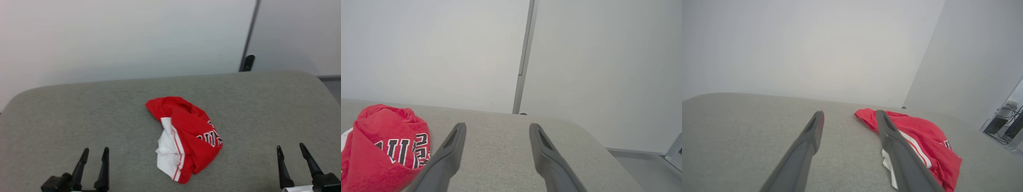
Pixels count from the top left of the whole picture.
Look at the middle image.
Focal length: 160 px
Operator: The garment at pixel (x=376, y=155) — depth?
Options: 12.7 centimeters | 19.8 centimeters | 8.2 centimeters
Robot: 19.8 centimeters
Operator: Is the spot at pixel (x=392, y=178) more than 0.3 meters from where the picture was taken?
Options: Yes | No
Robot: No
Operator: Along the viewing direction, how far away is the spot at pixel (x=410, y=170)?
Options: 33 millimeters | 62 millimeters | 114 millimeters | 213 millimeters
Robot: 213 millimeters
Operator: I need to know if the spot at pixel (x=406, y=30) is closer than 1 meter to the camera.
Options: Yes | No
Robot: Yes
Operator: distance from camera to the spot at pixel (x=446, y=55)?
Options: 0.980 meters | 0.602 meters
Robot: 0.602 meters
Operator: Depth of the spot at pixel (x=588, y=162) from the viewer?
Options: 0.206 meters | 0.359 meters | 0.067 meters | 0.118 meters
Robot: 0.359 meters
